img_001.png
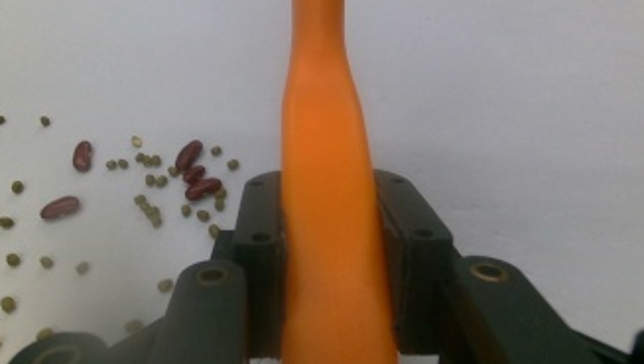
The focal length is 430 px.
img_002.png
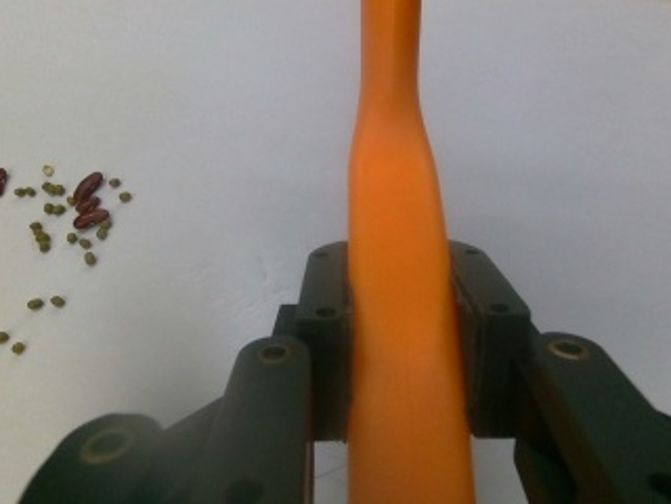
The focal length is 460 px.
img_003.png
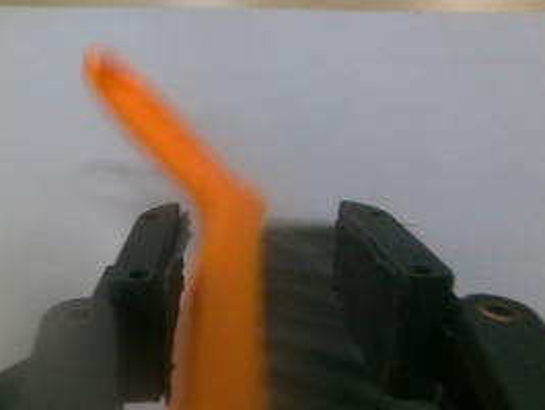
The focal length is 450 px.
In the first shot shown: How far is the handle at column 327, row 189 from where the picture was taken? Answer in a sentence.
The distance from the camera to the handle at column 327, row 189 is 3.0 inches.
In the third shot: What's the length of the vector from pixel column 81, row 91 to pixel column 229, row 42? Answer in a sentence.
The real-world distance between pixel column 81, row 91 and pixel column 229, row 42 is approximately 4.2 inches.
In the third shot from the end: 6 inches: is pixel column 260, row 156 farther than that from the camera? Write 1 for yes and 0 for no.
1
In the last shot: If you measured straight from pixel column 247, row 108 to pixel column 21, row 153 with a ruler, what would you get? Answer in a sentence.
The 3D distance between pixel column 247, row 108 and pixel column 21, row 153 comes to 5.1 inches.
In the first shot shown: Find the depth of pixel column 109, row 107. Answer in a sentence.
Looking through the camera, pixel column 109, row 107 is about 8.5 inches away.
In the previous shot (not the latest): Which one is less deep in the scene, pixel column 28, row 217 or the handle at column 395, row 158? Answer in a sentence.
Of pixel column 28, row 217 and the handle at column 395, row 158, the shallower in depth is the handle at column 395, row 158.
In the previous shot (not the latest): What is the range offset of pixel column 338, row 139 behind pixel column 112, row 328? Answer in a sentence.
Compared with pixel column 112, row 328, pixel column 338, row 139 is farther from the lens by 1.6 inches.
